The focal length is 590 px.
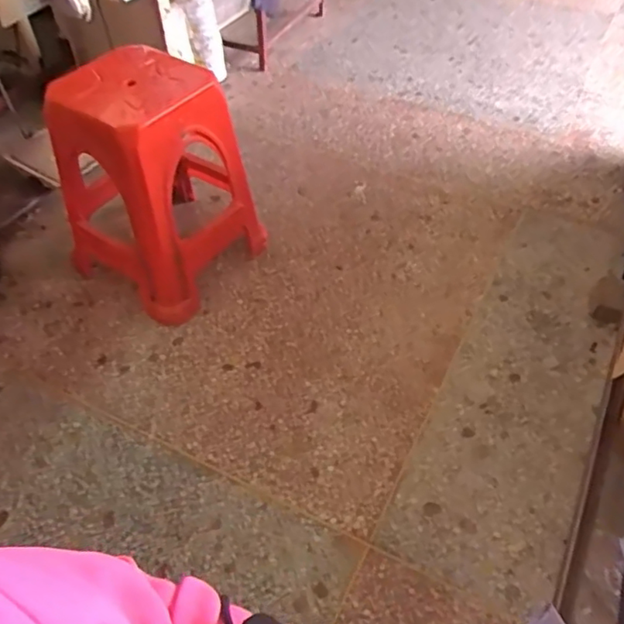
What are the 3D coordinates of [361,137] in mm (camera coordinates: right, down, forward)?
(181, -642, 2185)

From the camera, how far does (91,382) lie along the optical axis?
1.48 m

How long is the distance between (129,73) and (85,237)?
1.539 feet

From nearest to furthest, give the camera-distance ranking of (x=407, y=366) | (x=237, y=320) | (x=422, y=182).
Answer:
(x=407, y=366), (x=237, y=320), (x=422, y=182)

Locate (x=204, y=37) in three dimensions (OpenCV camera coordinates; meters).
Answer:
(-0.466, -1.194, 2.585)

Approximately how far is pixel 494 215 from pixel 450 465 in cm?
84.2

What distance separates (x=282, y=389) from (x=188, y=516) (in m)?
0.36

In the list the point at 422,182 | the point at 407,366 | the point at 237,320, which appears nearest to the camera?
the point at 407,366

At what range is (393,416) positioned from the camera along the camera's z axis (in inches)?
53.25

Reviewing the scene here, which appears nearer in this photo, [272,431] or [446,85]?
[272,431]

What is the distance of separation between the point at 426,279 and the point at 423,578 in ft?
2.62

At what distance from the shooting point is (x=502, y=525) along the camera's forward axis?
46.07 inches

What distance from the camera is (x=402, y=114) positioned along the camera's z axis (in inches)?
85.37

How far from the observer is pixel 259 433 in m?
1.35

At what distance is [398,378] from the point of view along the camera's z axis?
142.2cm

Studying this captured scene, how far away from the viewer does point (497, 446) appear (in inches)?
50.62

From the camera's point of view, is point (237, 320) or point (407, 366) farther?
point (237, 320)

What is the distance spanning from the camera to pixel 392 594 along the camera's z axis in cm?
111.7

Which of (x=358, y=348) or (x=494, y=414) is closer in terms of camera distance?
(x=494, y=414)

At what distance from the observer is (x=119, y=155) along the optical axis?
4.513 ft

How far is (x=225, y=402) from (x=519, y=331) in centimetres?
74.7

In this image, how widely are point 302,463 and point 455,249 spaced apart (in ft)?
2.57

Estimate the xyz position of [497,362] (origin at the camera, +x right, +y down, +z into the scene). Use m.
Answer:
(0.446, 0.122, 1.431)
